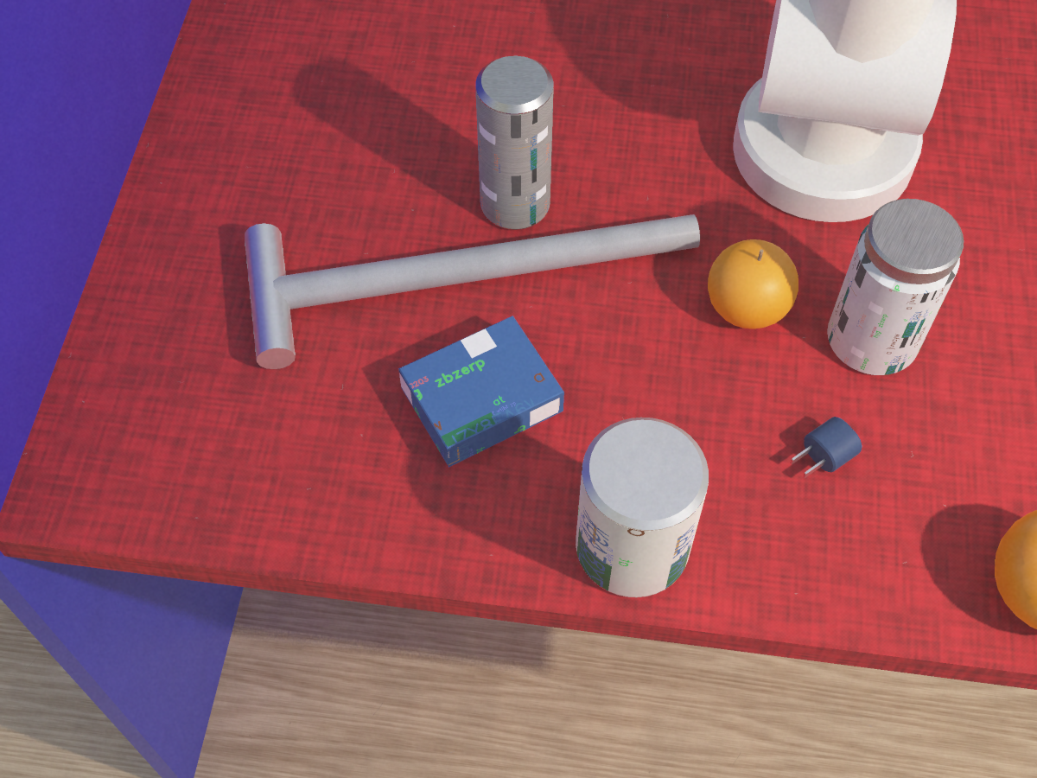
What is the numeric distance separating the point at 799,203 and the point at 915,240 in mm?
162

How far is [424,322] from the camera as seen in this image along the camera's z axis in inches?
37.43

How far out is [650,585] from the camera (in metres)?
0.823

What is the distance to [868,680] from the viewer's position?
145.3cm

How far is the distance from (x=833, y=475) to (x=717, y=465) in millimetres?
78

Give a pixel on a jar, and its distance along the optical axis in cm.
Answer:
(894, 286), 83.7 cm

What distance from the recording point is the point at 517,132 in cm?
89.7

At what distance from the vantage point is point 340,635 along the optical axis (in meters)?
1.481

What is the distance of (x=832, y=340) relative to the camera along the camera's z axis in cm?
92.7

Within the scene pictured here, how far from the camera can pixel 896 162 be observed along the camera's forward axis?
3.221 ft

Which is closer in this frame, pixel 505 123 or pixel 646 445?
pixel 646 445

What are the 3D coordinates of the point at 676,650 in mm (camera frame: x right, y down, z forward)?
(176, 292, 1471)

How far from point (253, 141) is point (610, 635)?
718mm

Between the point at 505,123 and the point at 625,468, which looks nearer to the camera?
the point at 625,468

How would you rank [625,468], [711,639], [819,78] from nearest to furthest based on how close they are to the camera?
[625,468] → [711,639] → [819,78]

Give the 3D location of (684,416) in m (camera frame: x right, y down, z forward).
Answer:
(0.115, 0.019, 0.911)

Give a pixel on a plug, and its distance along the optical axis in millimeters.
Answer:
[830,445], 871 millimeters

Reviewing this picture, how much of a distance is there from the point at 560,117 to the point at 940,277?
352mm

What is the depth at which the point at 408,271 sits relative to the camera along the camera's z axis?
3.099 feet
